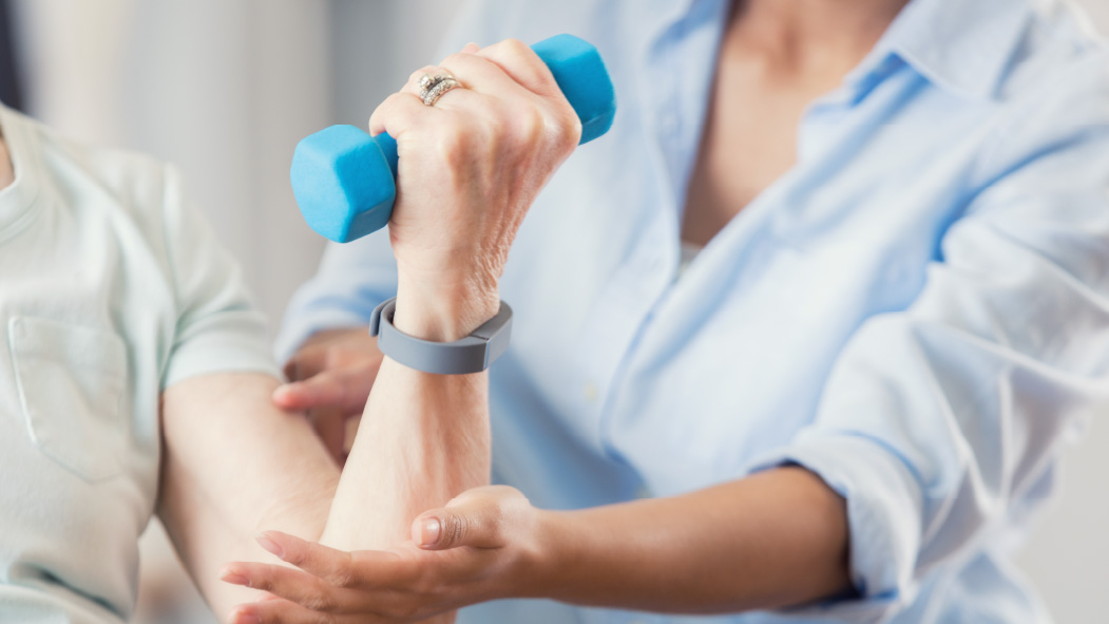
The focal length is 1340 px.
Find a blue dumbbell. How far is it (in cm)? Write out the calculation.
Position in the image: (369, 164)
Endpoints: (297, 201), (607, 70)
Apparent span = sqrt((607 - 297)^2 + (201 - 70)^2) = 337 px
Real span ≈ 18.0 cm
Distance = focal length * real span / apparent span = 1340 * 18.0 / 337 = 71.6 cm
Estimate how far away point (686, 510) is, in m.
0.93
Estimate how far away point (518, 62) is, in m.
0.76
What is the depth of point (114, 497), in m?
0.86
